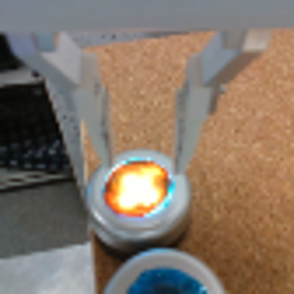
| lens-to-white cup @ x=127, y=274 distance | 0.193 metres |
